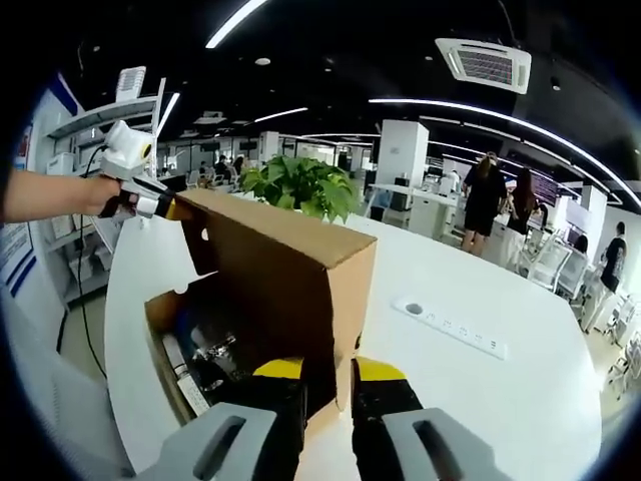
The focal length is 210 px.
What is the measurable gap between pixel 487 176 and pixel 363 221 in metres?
2.053

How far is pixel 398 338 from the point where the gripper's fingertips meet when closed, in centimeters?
28.3

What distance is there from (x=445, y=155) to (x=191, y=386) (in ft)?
24.543

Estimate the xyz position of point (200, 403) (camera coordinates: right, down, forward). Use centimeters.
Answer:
(-13.5, 15.4, 15.4)

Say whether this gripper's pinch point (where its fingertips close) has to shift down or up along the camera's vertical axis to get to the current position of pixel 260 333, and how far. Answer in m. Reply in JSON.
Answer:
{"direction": "down", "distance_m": 0.050}

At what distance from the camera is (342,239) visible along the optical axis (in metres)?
0.108

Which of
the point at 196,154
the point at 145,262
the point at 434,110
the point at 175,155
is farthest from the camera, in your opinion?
the point at 196,154

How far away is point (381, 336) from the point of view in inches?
14.57

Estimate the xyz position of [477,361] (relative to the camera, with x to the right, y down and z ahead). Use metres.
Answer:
(0.286, 0.198, 0.296)

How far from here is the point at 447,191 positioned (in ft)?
15.157

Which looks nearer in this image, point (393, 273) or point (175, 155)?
point (393, 273)

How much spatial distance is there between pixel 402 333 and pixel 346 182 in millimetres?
476

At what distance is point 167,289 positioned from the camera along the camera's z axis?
0.415 metres

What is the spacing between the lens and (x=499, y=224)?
2124mm

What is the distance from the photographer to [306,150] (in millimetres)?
5981

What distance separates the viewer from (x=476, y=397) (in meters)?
0.226

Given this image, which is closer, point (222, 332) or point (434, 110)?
point (222, 332)

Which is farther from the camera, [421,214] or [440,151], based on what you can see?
[440,151]

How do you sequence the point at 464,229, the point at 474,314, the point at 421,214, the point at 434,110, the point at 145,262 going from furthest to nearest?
the point at 434,110 > the point at 421,214 > the point at 464,229 > the point at 145,262 > the point at 474,314

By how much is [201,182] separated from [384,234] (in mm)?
5466

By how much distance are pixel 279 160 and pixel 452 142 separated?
6.815 metres

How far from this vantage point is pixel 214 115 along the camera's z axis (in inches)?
168.03

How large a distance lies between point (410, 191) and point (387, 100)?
209.8cm

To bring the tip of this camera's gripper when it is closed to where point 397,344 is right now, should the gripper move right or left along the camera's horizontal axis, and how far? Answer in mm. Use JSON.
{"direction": "right", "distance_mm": 115}

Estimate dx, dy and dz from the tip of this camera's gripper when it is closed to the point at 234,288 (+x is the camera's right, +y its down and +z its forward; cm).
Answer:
(-15.2, -1.0, 16.7)

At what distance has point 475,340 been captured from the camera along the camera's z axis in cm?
34.9

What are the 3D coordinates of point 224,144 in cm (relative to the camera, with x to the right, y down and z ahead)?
(-341.4, -375.0, 565.7)
